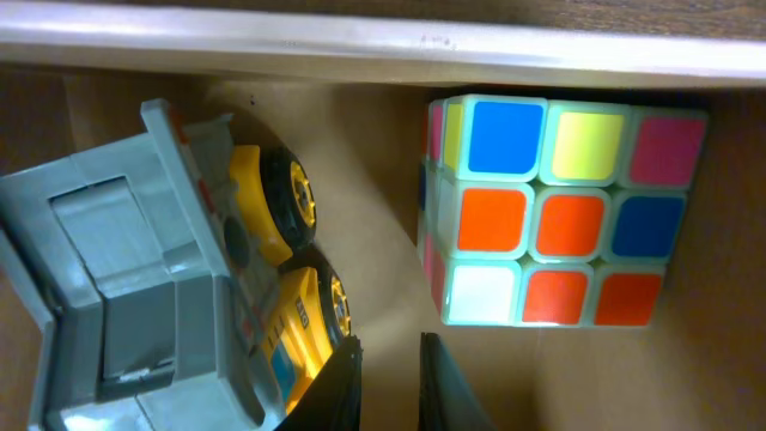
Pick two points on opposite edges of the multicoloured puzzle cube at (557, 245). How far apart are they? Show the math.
Real span ≈ 5.5 cm
Edge pixels: (552, 326), (566, 100)
Span in pixels = √((566 − 552)² + (326 − 100)²) = 226 px
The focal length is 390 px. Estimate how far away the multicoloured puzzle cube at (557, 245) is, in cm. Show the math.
Distance from the camera = focal length × real span / span in pixels = 390 × 5.5 / 226 = 9.5 cm
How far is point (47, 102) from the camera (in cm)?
12.8
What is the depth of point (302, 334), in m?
0.11
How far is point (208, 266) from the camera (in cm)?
8.2
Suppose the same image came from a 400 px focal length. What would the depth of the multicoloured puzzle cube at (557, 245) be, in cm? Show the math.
Distance from the camera = focal length × real span / span in pixels = 400 × 5.5 / 226 = 9.7 cm
